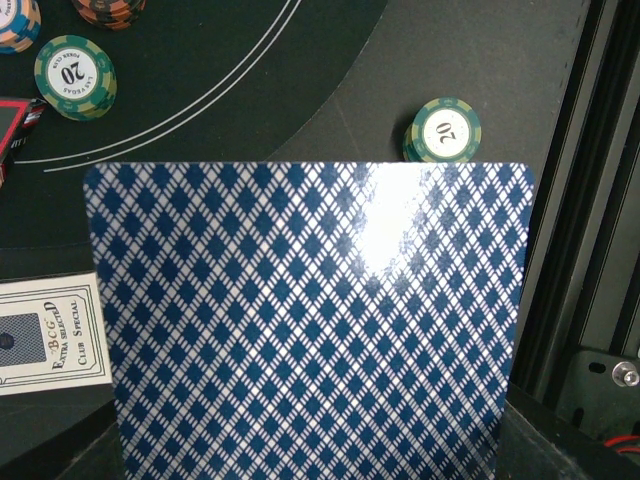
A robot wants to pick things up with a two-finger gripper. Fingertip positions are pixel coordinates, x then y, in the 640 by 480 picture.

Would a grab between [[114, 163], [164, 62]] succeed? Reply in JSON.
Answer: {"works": false, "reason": "misses"}

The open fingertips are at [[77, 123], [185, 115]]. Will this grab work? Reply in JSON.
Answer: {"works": false, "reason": "finger_hits_object"}

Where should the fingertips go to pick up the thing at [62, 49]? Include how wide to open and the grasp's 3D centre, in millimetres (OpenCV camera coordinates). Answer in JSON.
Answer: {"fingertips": [[62, 134], [112, 33]], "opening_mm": 64, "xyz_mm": [-132, -90, 220]}

